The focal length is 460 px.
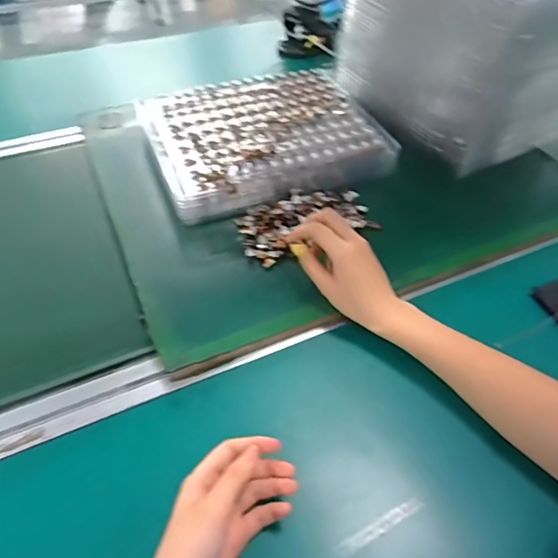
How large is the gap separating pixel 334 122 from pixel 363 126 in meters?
0.039

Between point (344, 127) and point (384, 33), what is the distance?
0.166 metres

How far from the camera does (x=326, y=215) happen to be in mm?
443

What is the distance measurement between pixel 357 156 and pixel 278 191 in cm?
11.5

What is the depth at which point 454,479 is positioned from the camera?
0.410m

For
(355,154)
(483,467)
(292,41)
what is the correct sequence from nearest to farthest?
(483,467)
(355,154)
(292,41)

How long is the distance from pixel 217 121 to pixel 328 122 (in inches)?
5.80

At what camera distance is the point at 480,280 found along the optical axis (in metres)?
0.533

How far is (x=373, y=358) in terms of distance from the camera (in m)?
0.459

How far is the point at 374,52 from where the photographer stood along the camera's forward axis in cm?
68.1

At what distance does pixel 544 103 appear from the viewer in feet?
2.180

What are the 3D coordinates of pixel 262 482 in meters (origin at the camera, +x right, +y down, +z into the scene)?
(-0.013, 0.154, 0.348)

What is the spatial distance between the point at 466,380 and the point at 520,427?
0.180 ft

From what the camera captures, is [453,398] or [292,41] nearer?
[453,398]

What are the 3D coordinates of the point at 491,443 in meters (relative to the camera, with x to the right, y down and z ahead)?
(0.182, 0.141, 0.395)

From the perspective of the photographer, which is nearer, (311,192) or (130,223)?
(311,192)

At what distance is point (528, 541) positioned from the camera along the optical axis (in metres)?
0.367

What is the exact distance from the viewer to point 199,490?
0.318m

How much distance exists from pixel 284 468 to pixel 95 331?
0.415 metres

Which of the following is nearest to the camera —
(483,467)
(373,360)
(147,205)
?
(483,467)

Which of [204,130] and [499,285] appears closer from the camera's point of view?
[499,285]

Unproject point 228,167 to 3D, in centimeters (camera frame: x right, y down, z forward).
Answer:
(-5.8, -13.0, 53.6)

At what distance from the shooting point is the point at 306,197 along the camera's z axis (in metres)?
0.554
